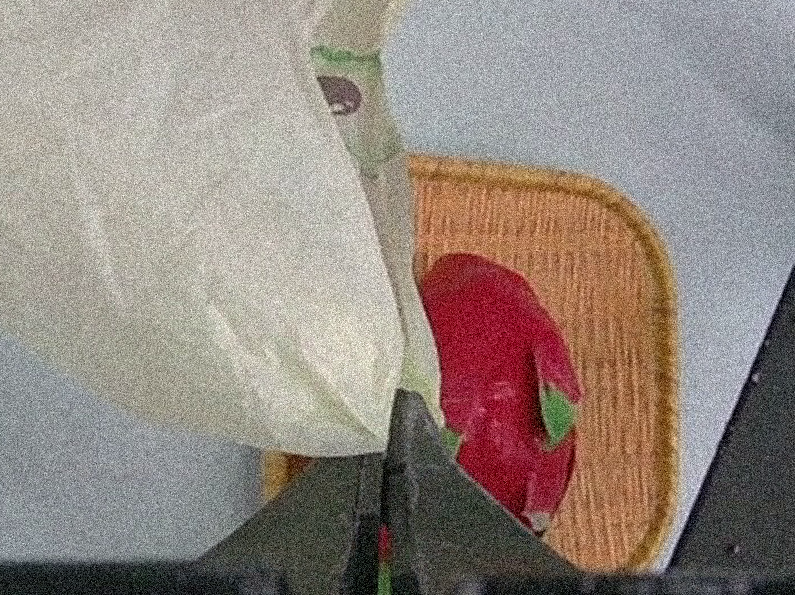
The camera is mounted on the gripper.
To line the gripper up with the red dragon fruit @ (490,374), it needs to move 3.5 cm right.
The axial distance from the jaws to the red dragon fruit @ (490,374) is 9.3 cm.
